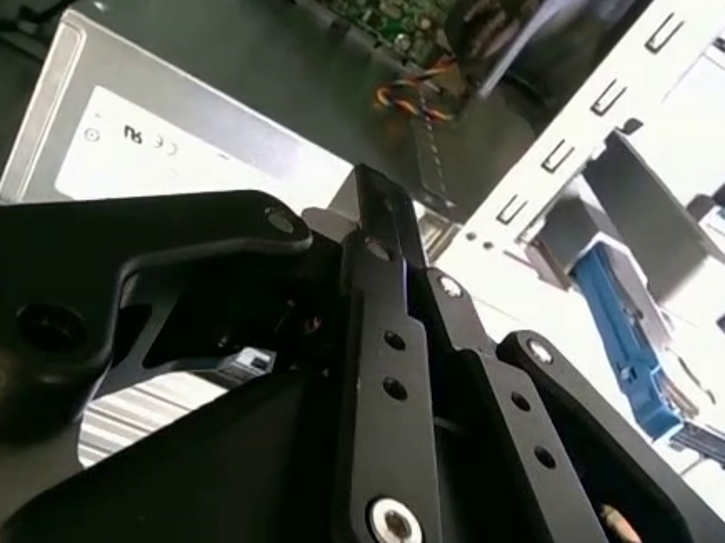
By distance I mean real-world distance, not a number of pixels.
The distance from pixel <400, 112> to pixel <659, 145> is 176 mm.
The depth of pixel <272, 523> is 67 mm.
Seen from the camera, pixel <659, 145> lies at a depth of 374 mm.
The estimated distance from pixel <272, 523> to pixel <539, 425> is 41 mm.
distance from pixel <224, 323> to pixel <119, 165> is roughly 131 mm
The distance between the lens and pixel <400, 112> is 287 mm.
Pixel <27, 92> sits 322 mm from the camera.
